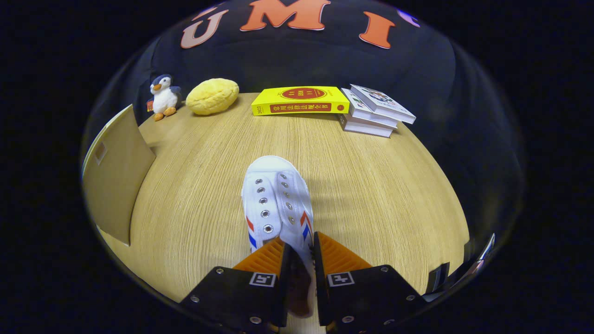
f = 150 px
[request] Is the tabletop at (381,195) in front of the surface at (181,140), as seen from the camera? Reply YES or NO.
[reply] YES.
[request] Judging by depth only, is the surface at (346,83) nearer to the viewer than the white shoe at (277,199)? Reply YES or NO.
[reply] NO.
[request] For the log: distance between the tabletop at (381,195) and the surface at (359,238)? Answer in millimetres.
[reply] Roughly 104 millimetres.
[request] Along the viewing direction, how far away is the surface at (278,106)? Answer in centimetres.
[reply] Roughly 35.8 centimetres.
